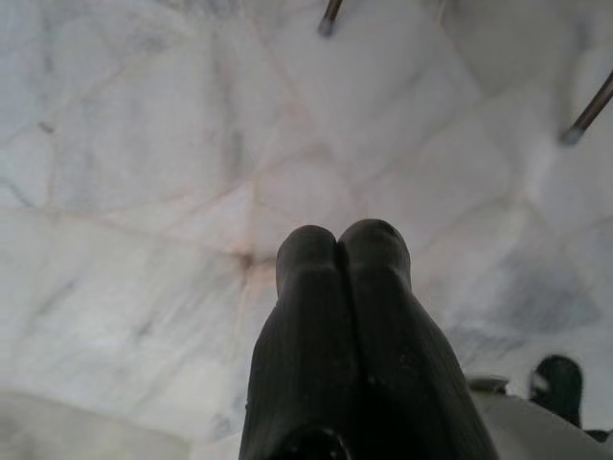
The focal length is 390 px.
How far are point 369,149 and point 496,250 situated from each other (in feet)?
0.799

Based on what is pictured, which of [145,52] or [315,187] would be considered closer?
[315,187]

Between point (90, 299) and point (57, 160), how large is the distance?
0.250m

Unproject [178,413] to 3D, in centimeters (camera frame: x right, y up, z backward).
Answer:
(-20.5, -28.7, -60.6)

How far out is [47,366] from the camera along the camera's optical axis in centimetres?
62.6

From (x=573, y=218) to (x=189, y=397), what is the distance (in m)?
0.637

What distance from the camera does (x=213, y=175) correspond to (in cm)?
63.8

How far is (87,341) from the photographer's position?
62.8 cm

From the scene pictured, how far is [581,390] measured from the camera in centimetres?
53.9

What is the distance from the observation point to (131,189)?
0.659 metres

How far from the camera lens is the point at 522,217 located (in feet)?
1.887

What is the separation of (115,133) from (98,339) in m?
0.347

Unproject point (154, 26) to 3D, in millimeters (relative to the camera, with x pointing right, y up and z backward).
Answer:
(-278, 363, -694)

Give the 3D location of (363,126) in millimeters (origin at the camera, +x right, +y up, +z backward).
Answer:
(85, 162, -618)

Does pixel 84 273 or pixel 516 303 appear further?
pixel 84 273

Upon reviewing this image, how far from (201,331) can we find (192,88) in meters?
0.409

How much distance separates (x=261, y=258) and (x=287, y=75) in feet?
1.003

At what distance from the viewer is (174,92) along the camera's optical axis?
2.217 feet

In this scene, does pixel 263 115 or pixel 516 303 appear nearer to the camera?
pixel 516 303

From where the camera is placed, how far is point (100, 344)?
0.625 m

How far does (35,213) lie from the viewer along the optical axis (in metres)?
0.666
